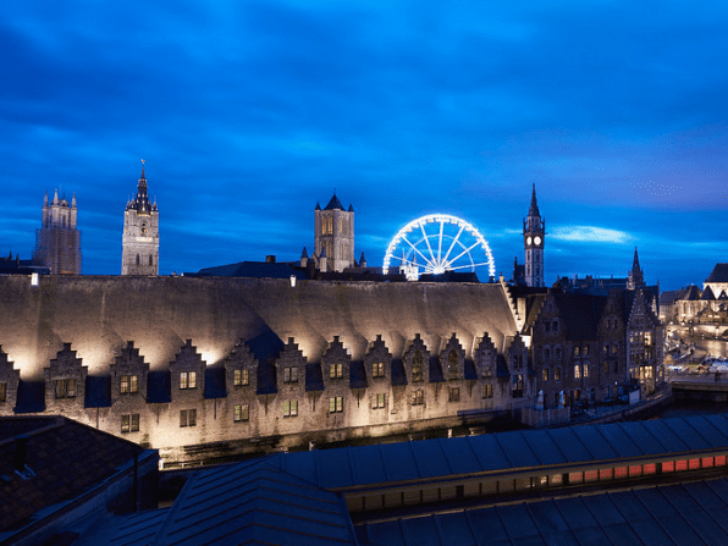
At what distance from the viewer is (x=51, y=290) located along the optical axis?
140 feet

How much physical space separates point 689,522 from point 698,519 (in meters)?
0.60

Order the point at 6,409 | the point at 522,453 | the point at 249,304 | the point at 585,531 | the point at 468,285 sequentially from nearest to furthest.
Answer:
1. the point at 585,531
2. the point at 522,453
3. the point at 6,409
4. the point at 249,304
5. the point at 468,285

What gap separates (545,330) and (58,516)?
50946mm

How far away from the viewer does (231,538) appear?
656 inches

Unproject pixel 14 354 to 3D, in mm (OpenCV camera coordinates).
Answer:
(-26123, 6140, 39420)

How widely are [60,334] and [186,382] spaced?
1032cm

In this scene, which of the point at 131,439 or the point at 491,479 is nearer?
the point at 491,479

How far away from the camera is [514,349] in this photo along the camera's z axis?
186 feet

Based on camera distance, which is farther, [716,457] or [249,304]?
[249,304]

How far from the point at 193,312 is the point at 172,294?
243 centimetres

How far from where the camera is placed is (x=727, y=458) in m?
25.6

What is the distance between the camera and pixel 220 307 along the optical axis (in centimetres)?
4796

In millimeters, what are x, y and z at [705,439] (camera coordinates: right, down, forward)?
(17493, 8526, 26003)

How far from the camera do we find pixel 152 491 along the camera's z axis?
31970 mm

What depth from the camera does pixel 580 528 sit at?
20718 millimetres

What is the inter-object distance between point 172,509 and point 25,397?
24.4 metres

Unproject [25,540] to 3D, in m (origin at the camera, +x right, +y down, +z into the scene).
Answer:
(-12.86, 10.17, 20.01)

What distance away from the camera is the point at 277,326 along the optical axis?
49188 mm

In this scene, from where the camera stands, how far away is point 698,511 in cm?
2195

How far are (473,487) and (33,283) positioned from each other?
124 ft

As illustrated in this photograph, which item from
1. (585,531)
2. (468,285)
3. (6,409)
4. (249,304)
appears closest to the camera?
(585,531)

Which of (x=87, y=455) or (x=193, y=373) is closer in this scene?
(x=87, y=455)
